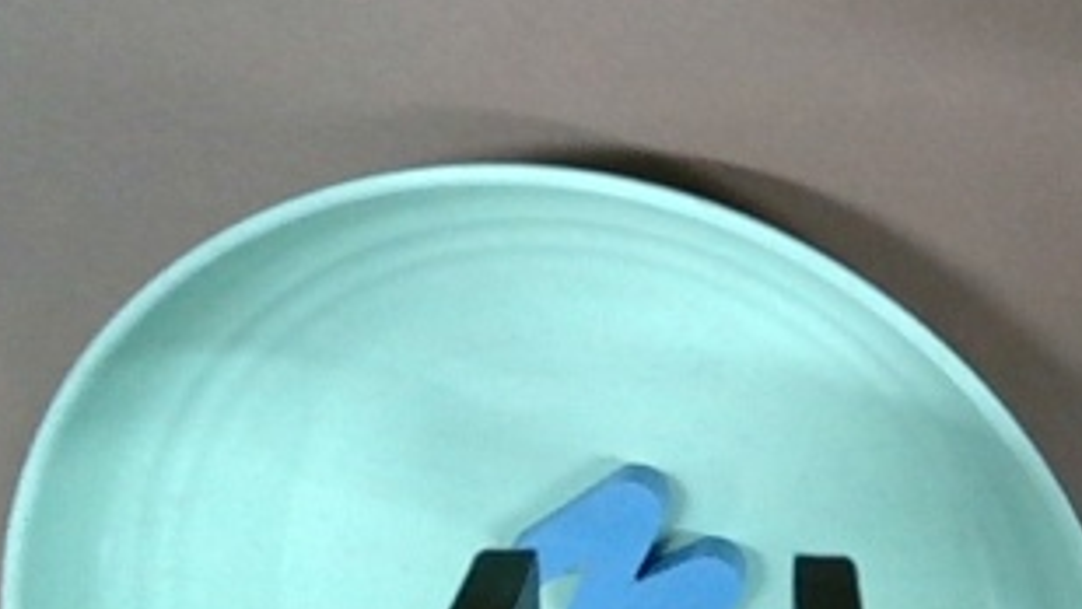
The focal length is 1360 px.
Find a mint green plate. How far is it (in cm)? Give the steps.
Location: (397, 362)
Endpoints: (27, 467), (1053, 476)
Apparent span = √((1053 - 27)² + (476 - 467)²) = 1026 px
Actual span ≈ 17.6 cm
Distance = focal length · actual span / apparent span = 1360 · 17.6 / 1026 = 23.3 cm
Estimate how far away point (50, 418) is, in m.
0.234
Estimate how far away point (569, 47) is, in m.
0.233
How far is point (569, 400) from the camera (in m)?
0.243
